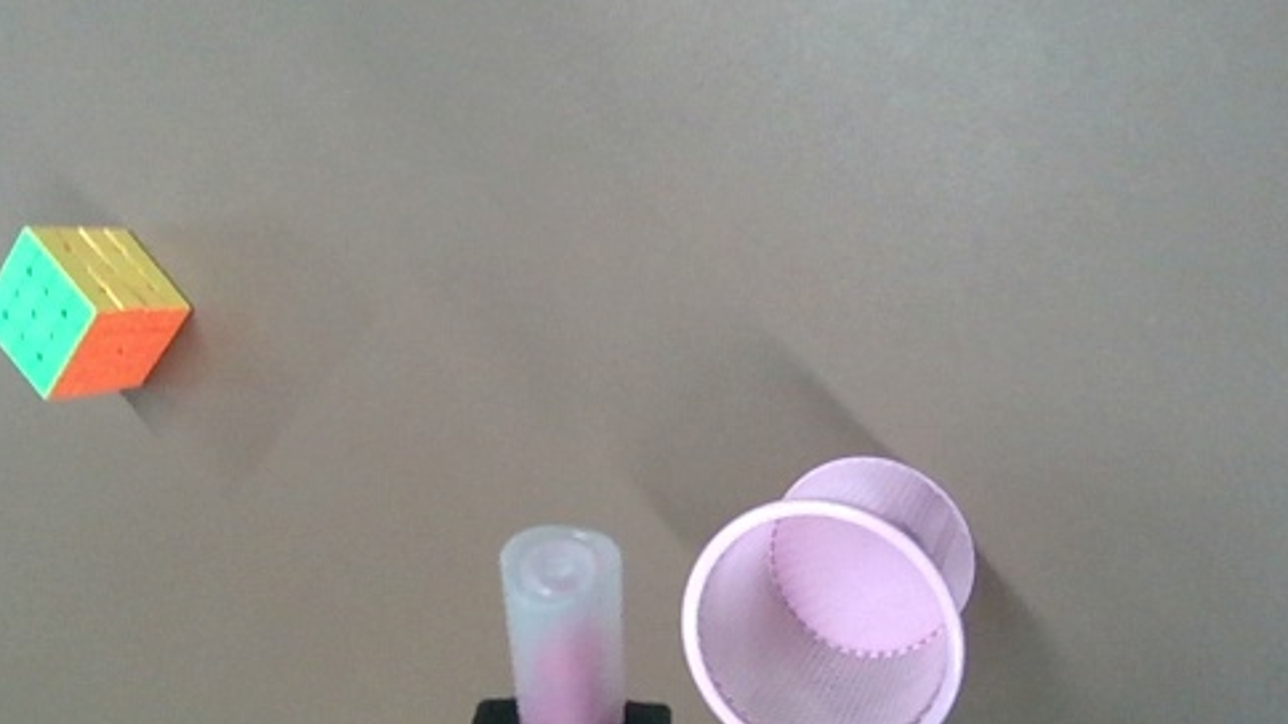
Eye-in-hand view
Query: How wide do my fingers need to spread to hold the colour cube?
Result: ~3.3 inches
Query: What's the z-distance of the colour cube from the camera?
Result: ~18.8 inches
